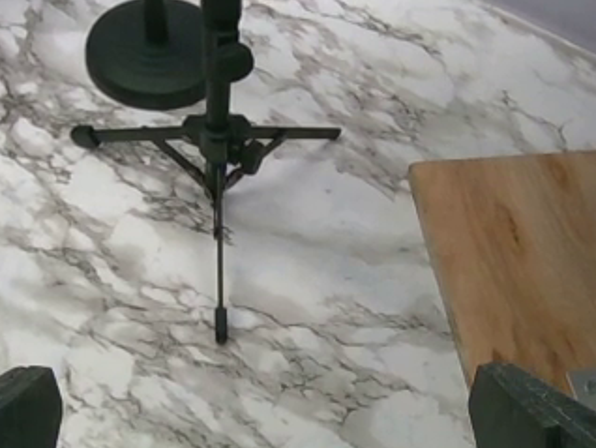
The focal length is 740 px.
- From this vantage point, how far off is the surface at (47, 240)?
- 48.2 centimetres
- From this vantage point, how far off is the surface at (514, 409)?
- 12.0 centimetres
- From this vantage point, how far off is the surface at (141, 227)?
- 49.5 centimetres
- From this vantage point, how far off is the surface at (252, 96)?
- 57.2 centimetres
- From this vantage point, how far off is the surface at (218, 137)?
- 44.6 centimetres
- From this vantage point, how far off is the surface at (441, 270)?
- 48.9 centimetres
